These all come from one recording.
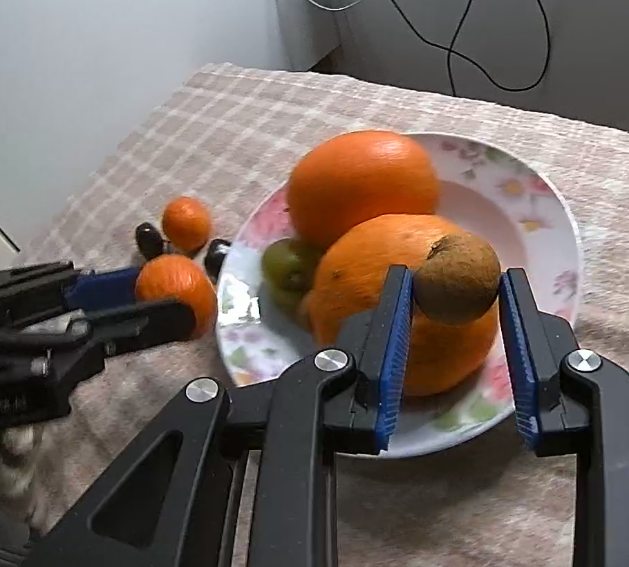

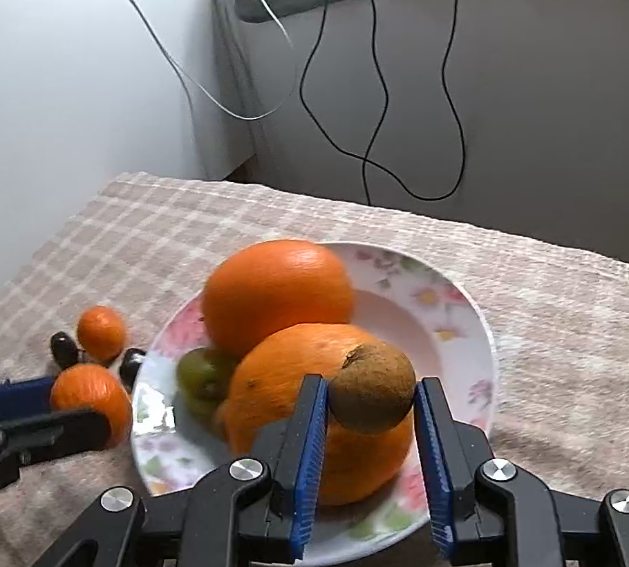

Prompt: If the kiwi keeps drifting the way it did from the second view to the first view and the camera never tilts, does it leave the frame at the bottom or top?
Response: top

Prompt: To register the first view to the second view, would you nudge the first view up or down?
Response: down

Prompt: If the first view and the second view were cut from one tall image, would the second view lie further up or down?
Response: up

